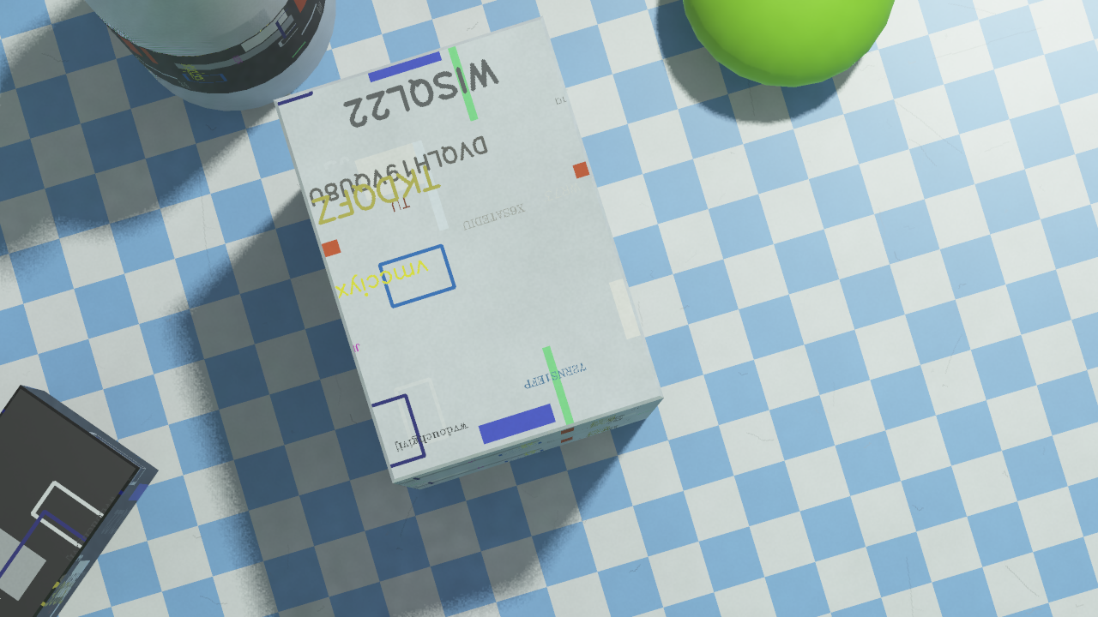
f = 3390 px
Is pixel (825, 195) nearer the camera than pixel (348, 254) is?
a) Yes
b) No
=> b) No
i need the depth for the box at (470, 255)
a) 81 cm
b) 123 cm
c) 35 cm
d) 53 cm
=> a) 81 cm
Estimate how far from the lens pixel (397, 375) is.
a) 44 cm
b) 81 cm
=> b) 81 cm
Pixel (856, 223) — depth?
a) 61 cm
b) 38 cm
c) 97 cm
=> c) 97 cm
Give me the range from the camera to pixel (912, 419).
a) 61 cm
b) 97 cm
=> b) 97 cm
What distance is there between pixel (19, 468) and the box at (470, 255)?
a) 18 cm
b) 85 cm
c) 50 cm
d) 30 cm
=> a) 18 cm
